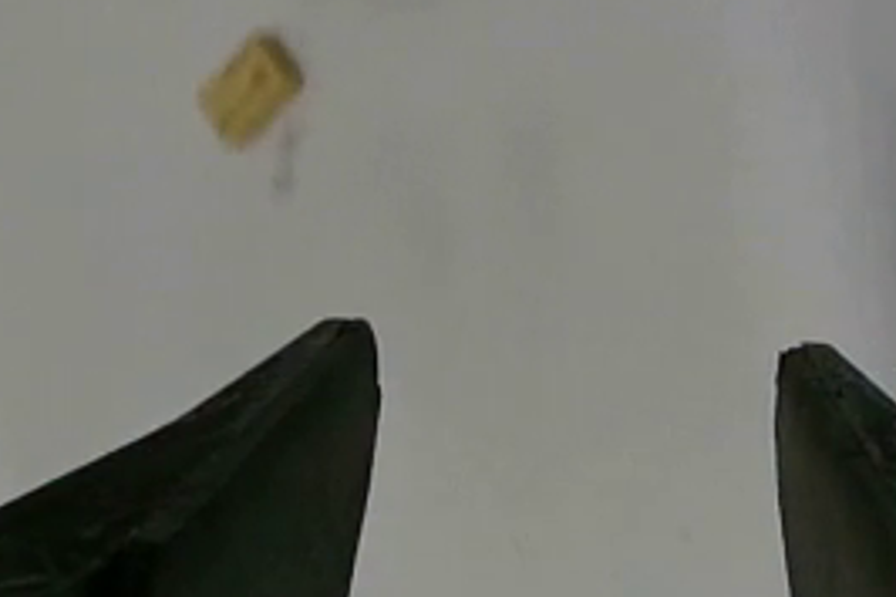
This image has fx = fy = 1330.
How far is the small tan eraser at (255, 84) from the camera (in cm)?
44.3
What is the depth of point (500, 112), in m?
0.402
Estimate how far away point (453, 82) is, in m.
0.410
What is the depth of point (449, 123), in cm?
41.0
